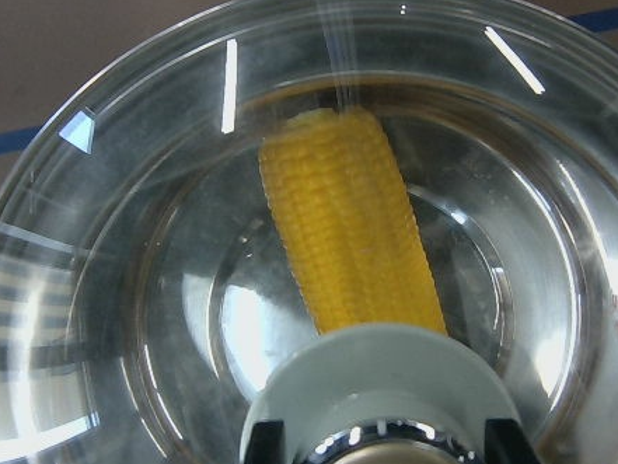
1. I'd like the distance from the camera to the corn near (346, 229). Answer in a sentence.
The range from the camera to the corn near (346, 229) is 23.1 centimetres.
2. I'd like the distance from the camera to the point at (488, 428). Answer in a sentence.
The range from the camera to the point at (488, 428) is 15.1 centimetres.
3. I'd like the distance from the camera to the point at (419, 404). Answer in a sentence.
The range from the camera to the point at (419, 404) is 14.8 centimetres.
